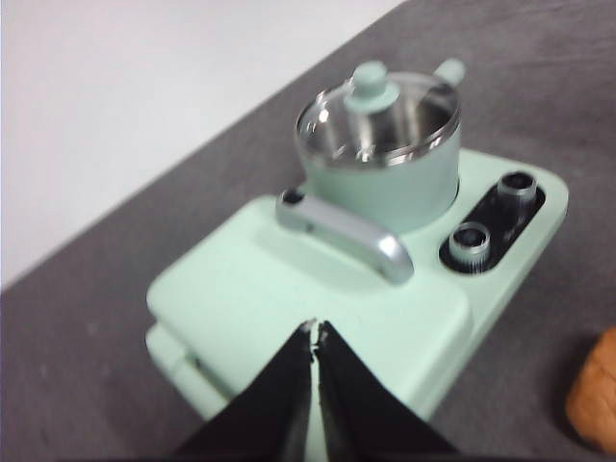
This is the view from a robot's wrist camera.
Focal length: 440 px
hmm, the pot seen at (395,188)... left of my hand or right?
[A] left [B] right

[B]

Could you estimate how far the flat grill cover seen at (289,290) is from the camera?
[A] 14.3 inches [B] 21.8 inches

[A]

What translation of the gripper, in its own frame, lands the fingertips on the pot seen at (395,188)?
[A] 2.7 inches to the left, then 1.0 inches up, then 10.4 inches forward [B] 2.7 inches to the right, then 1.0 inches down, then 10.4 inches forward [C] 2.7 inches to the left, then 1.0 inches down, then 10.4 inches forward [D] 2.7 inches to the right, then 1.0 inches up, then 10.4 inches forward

[B]

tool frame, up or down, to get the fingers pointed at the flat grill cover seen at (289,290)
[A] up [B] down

[B]

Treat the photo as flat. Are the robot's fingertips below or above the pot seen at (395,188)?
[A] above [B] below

[B]

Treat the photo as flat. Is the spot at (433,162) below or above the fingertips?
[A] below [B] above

[B]

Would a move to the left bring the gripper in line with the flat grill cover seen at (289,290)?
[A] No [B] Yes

[B]

